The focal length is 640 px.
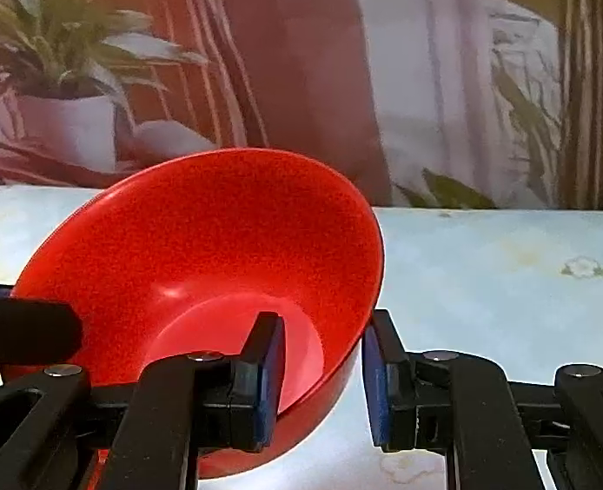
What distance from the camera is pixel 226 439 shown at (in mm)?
99

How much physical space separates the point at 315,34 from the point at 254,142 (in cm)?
13.2

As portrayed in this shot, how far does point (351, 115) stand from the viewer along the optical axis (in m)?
0.508

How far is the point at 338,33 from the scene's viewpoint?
0.461 m

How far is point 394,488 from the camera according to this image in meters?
0.287

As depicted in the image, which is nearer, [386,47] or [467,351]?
[467,351]

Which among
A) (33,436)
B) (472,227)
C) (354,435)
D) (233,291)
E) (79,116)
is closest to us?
(33,436)

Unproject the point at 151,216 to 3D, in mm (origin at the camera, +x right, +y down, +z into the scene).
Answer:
(-46, -8, 196)

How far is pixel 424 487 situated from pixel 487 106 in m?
0.281

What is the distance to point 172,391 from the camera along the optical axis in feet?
0.295

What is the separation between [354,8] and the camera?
0.442m

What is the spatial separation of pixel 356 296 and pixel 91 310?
0.080m

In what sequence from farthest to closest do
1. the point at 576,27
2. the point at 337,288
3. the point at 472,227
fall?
the point at 472,227 > the point at 576,27 > the point at 337,288

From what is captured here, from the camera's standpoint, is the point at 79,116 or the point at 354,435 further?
the point at 79,116

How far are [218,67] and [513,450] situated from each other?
495mm

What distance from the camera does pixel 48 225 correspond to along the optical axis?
1.776 ft

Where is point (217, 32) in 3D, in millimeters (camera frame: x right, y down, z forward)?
(-68, -168, 499)

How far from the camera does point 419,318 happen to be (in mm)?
371

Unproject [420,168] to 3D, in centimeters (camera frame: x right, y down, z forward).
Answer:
(9.5, -6.1, 51.3)

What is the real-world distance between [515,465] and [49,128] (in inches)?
26.57

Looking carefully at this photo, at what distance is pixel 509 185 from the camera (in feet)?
1.597

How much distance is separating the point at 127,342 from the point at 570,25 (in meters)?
0.342
